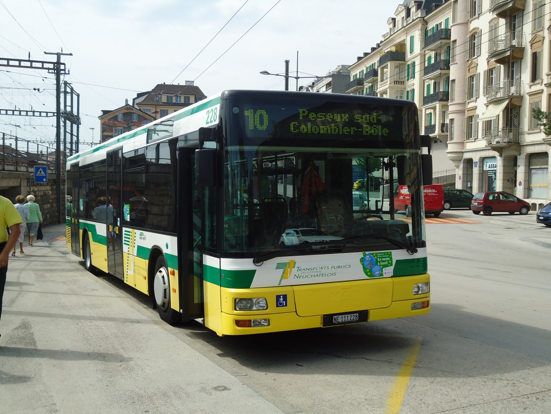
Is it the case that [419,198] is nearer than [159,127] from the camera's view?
Yes

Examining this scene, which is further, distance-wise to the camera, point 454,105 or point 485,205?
point 454,105

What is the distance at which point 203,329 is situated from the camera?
7.65m

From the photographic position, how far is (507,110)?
4256cm

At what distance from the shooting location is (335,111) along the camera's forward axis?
6188mm

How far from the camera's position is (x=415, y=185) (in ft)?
21.5

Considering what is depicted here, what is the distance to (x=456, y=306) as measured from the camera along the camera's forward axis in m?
9.02

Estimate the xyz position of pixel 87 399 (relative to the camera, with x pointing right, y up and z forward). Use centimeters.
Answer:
(-156, -161, 489)

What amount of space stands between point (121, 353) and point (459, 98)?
4802 centimetres

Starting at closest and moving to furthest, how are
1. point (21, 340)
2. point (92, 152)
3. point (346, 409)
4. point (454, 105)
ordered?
1. point (346, 409)
2. point (21, 340)
3. point (92, 152)
4. point (454, 105)

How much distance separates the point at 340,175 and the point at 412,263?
130 cm

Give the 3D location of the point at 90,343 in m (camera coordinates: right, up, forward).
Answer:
(-2.16, -1.60, 6.87)

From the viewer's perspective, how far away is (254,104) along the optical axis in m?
5.87

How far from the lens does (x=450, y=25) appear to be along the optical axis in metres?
53.0

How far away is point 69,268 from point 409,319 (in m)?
9.79

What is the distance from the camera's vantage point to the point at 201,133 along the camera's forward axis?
5996 millimetres

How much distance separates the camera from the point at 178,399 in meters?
4.86

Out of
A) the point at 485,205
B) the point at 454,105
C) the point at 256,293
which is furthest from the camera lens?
the point at 454,105

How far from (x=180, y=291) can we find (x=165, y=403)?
2280 mm

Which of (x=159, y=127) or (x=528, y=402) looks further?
(x=159, y=127)

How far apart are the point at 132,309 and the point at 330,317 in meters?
4.17

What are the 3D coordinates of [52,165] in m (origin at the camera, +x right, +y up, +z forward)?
(-14.68, 2.70, 38.56)

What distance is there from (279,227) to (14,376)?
9.50 ft
